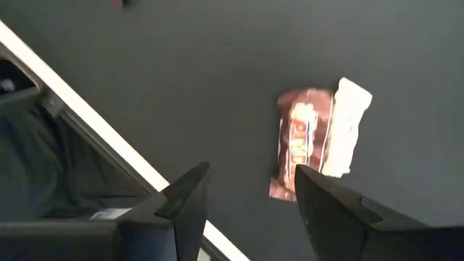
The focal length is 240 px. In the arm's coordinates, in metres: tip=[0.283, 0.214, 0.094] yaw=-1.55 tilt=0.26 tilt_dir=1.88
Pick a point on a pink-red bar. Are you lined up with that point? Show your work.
Pink-red bar: pixel (297, 142)
Where the gripper would land: (276, 106)
Error right in the image ≈ 0.020 m
Error up in the image ≈ -0.020 m
Image right, in the arm's axes = (cos(yaw), sin(yaw)) = (cos(-1.55), sin(-1.55)) = (0.021, -1.000)
Image up, in the arm's axes = (-sin(yaw), cos(yaw)) = (1.000, 0.021)
Move = error right · image right + error up · image up = 0.020 · (0.021, -1.000) + (-0.020) · (1.000, 0.021) = (-0.020, -0.020) m
New position = tip + move = (0.283, 0.214) + (-0.020, -0.020) = (0.263, 0.194) m
Length of the move = √((-0.020)² + (-0.020)²) = 0.028 m
Lined up (within 0.02 m)? 0.028 ≥ 0.02, so no
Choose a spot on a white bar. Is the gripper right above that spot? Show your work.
White bar: pixel (344, 127)
Where the gripper would land: (276, 106)
Error right in the image ≈ 0.052 m
Error up in the image ≈ -0.006 m
Image right, in the arm's axes = (cos(yaw), sin(yaw)) = (cos(-1.55), sin(-1.55)) = (0.021, -1.000)
Image up, in the arm's axes = (-sin(yaw), cos(yaw)) = (1.000, 0.021)
Move = error right · image right + error up · image up = 0.052 · (0.021, -1.000) + (-0.006) · (1.000, 0.021) = (-0.005, -0.052) m
New position = tip + move = (0.283, 0.214) + (-0.005, -0.052) = (0.278, 0.162) m
Length of the move = √((-0.005)² + (-0.052)²) = 0.052 m
Lined up (within 0.02 m)? 0.052 ≥ 0.02, so no
